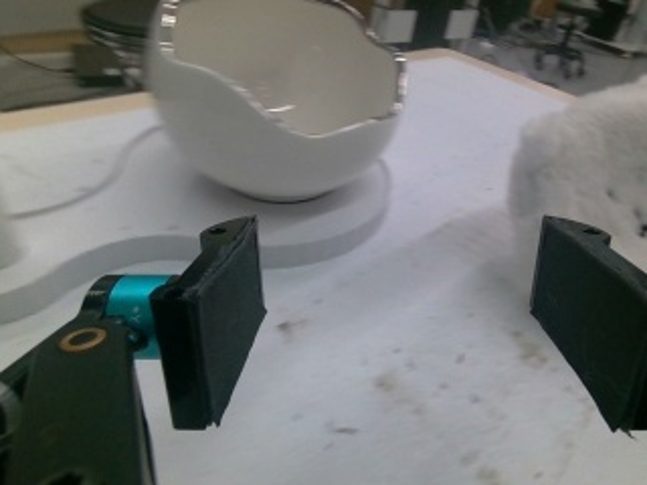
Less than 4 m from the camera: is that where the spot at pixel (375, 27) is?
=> Yes
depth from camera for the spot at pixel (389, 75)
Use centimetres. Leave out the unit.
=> 25.3
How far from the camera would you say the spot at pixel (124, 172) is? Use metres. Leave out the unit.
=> 0.268
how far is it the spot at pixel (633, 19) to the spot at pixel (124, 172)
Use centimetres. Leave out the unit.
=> 451.7
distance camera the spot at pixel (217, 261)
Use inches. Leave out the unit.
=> 3.3
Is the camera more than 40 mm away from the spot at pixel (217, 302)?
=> Yes
